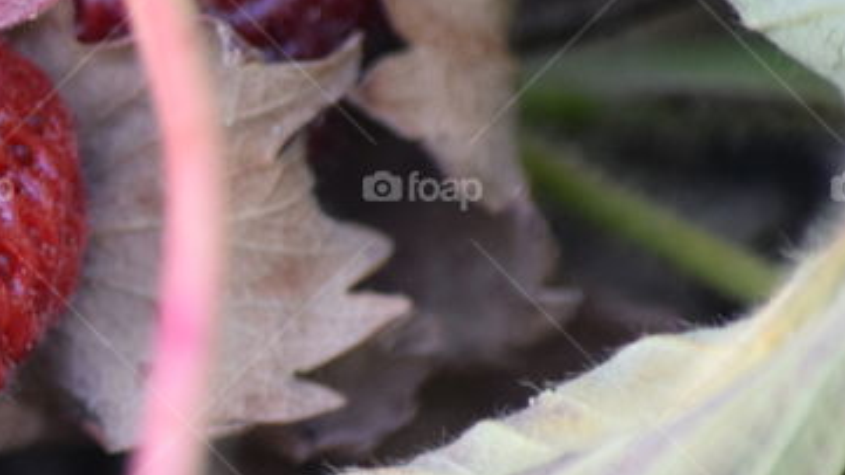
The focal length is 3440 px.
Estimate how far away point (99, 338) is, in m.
0.17
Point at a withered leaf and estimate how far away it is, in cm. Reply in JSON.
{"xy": [260, 242], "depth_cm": 16.7}
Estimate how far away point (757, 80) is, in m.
0.19
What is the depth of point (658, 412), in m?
0.15
